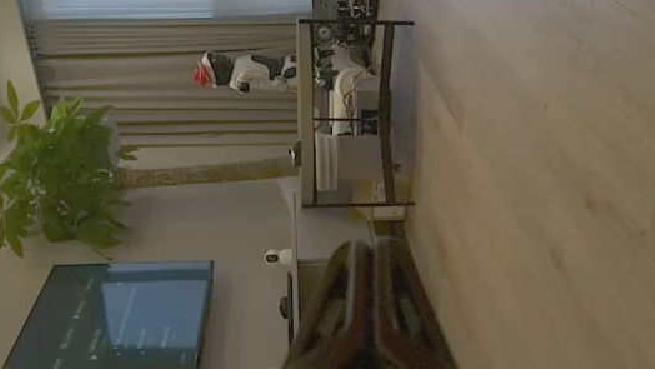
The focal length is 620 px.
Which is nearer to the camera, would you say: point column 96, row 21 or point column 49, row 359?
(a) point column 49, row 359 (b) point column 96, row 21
(a) point column 49, row 359
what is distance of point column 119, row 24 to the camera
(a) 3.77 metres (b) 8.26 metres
(a) 3.77 metres
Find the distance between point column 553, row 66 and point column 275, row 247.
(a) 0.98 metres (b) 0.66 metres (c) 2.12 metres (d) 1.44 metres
(c) 2.12 metres
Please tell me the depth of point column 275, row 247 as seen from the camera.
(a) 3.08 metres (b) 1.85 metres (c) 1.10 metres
(a) 3.08 metres
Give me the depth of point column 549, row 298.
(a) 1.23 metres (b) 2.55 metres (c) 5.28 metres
(a) 1.23 metres
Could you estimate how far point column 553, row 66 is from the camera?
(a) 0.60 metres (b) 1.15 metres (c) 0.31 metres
(b) 1.15 metres
